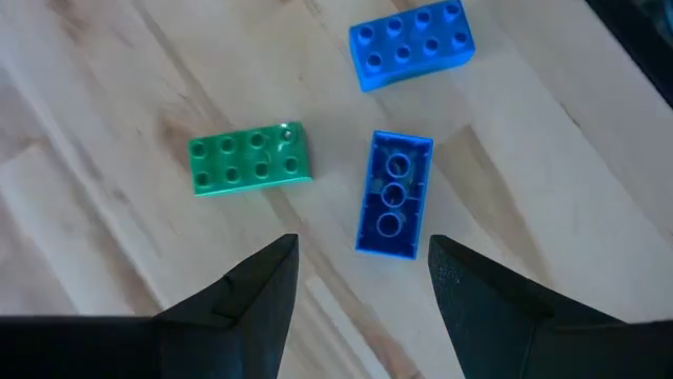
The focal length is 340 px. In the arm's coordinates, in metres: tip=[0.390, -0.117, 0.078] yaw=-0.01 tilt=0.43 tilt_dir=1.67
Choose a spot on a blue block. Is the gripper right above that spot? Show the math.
Blue block: at (410, 43)
Spot straight below the gripper: (365, 239)
Gap right in the image ≈ 0.026 m
Gap up in the image ≈ 0.106 m
Image right, in the arm's axes = (cos(yaw), sin(yaw)) = (cos(-0.01), sin(-0.01)) = (1.000, -0.010)
Image up, in the arm's axes = (-sin(yaw), cos(yaw)) = (0.010, 1.000)
Move = gap right · image right + gap up · image up = 0.026 · (1.000, -0.010) + 0.106 · (0.010, 1.000) = (0.027, 0.106) m
Target = tip + move = (0.390, -0.117) + (0.027, 0.106) = (0.417, -0.011) m
Length of the move = √(0.027² + 0.106²) = 0.109 m
Lined up (within 0.02 m)? 0.109 ≥ 0.02, so no
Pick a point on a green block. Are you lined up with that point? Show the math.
Green block: at (256, 158)
Spot straight below the gripper: (365, 239)
Gap right in the image ≈ -0.058 m
Gap up in the image ≈ 0.043 m
Image right, in the arm's axes = (cos(yaw), sin(yaw)) = (cos(-0.01), sin(-0.01)) = (1.000, -0.010)
Image up, in the arm's axes = (-sin(yaw), cos(yaw)) = (0.010, 1.000)
Move = gap right · image right + gap up · image up = -0.058 · (1.000, -0.010) + 0.043 · (0.010, 1.000) = (-0.058, 0.044) m
Target = tip + move = (0.390, -0.117) + (-0.058, 0.044) = (0.332, -0.073) m
Length of the move = √((-0.058)² + 0.044²) = 0.073 m
Lined up (within 0.02 m)? 0.073 ≥ 0.02, so no
